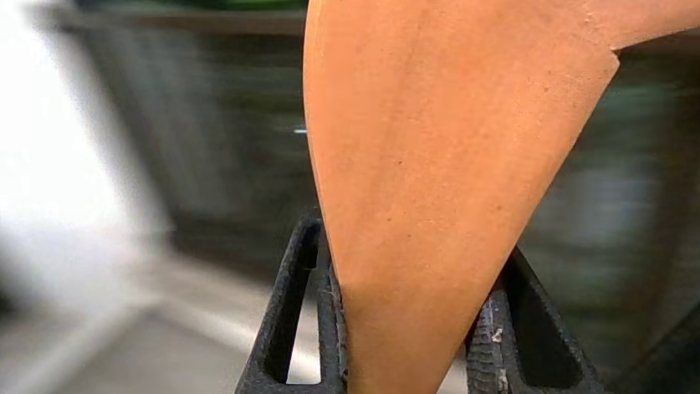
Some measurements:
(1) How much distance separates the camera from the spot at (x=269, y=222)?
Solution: 1.46m
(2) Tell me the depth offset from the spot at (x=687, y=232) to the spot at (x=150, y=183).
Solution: 0.97m
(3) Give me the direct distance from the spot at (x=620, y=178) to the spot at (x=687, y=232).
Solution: 0.12m
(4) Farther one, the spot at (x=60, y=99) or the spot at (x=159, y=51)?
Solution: The spot at (x=60, y=99)
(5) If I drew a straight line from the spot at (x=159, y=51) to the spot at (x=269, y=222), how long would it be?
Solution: 0.49m
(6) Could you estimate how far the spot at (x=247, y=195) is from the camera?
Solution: 1.44m
